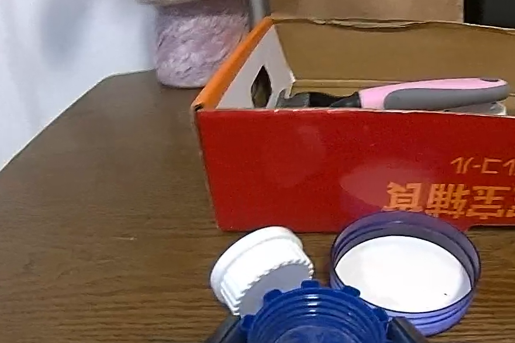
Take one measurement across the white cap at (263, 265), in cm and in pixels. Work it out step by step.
Actual size ≈ 4.1 cm
Edges: (214, 296), (301, 243)
Size in the image = √((301 - 214)² + (296 - 243)²) = 102 px
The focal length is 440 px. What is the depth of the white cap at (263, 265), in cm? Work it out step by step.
Distance from the camera = focal length × actual size / size in the image = 440 × 4.1 / 102 = 17.7 cm
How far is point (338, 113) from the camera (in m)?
0.185
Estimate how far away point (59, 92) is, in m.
0.545
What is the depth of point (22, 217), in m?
0.254
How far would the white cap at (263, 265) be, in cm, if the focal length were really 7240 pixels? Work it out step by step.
Distance from the camera = focal length × actual size / size in the image = 7240 × 4.1 / 102 = 291.0 cm
